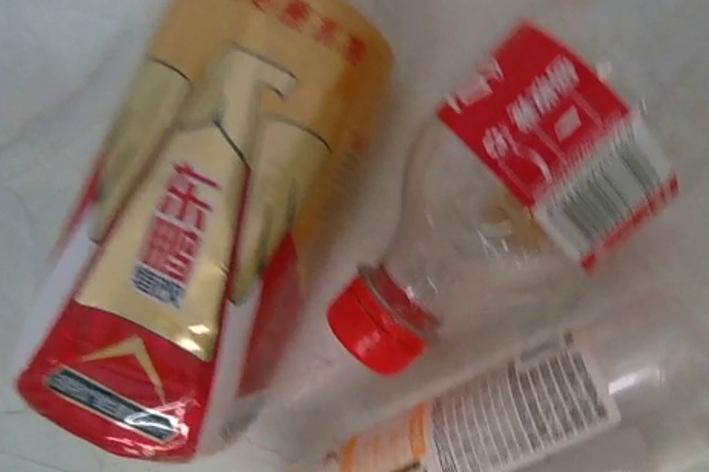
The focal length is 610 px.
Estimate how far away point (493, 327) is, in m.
0.200
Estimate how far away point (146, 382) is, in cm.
16.3
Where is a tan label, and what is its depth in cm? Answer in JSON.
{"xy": [260, 85], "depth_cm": 15.4}
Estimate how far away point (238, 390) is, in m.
0.177
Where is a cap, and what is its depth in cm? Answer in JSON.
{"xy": [366, 327], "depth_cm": 16.6}
